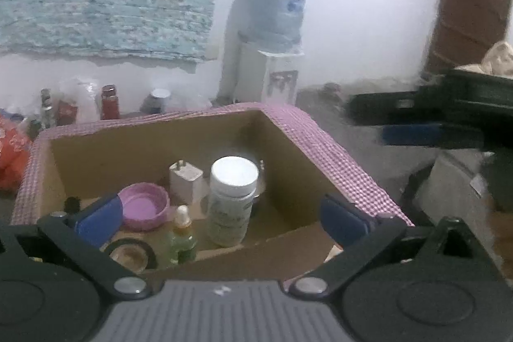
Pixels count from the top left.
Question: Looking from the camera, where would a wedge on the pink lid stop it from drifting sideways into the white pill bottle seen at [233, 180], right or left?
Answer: right

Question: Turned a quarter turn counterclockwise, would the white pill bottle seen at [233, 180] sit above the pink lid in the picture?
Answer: yes

